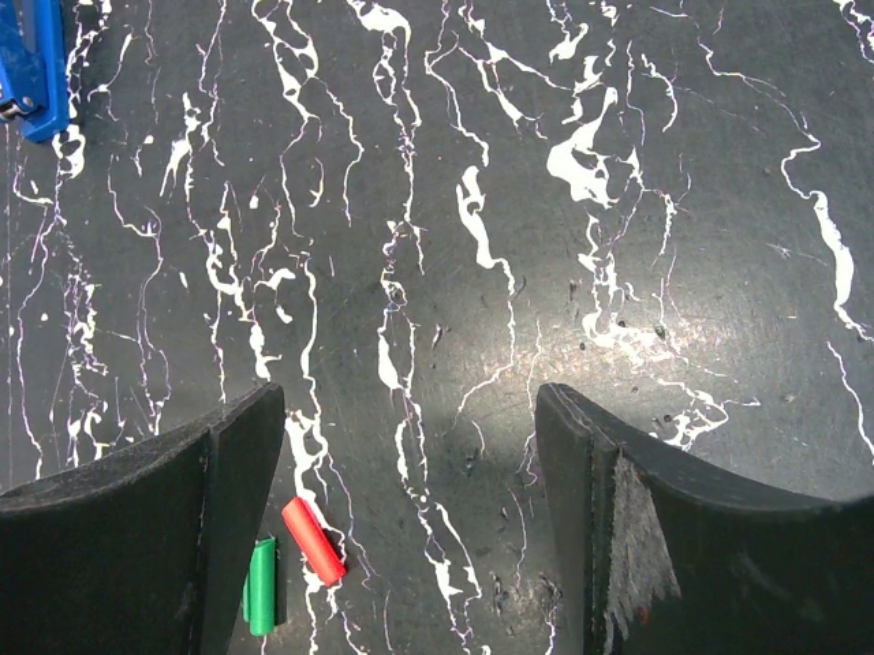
1. Where is the red pen cap left-right relative to the gripper fingers, and how far? (Unit: mm)
55 mm left.
2. Robot self-check: advance 20 mm in gripper direction; still short of the red pen cap?
No.
